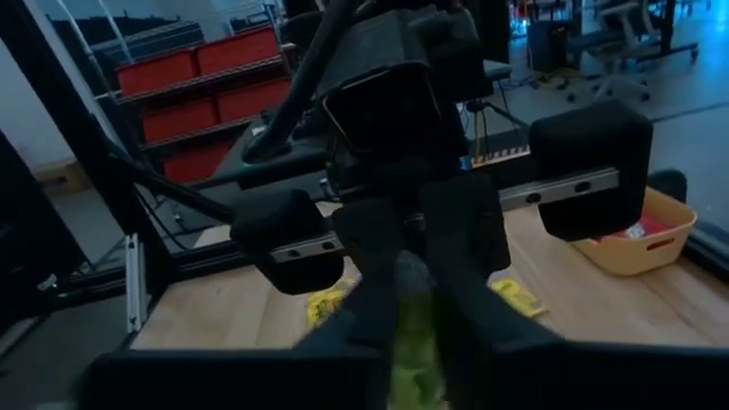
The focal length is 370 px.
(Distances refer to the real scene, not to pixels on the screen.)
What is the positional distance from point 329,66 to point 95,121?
0.53 m

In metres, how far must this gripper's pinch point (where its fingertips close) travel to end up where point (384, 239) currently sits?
0.05

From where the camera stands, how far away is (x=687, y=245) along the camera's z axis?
1.385 feet

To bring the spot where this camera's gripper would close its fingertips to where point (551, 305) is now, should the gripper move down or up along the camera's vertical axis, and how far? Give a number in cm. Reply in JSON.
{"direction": "down", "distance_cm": 9.1}

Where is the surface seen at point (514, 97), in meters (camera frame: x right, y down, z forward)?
(1.554, -1.170, 3.945)

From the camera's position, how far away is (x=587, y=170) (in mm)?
153

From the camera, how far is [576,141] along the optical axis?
14.0 cm

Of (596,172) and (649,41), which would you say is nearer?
(596,172)

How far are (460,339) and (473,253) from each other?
0.09 metres

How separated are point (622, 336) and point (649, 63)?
15.700 feet

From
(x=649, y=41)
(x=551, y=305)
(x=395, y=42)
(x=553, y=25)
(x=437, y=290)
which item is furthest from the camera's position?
(x=553, y=25)

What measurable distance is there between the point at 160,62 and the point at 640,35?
3996 millimetres

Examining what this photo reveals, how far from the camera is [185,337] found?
50.6 centimetres

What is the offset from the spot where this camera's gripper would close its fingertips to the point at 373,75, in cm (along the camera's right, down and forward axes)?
(-0.9, -6.8, 3.0)

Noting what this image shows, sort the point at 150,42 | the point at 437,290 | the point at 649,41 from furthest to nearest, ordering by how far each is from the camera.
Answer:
1. the point at 649,41
2. the point at 150,42
3. the point at 437,290

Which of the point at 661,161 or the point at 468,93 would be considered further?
the point at 661,161

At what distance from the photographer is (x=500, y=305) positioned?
7.1cm

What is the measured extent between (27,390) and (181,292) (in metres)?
0.21

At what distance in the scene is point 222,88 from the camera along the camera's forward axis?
251.1 cm

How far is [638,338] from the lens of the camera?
35.2 centimetres

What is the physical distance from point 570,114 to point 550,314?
1.040 feet

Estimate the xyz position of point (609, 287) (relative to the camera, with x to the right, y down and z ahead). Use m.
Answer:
(0.271, 0.091, 0.414)

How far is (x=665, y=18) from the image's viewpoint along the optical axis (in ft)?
11.65

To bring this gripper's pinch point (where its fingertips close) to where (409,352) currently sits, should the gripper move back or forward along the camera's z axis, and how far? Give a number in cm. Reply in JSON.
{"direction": "back", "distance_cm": 1.9}

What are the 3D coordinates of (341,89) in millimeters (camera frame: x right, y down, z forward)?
(-11, -45, 142)

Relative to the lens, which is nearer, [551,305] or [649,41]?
[551,305]

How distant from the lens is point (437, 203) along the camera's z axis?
14.9 centimetres
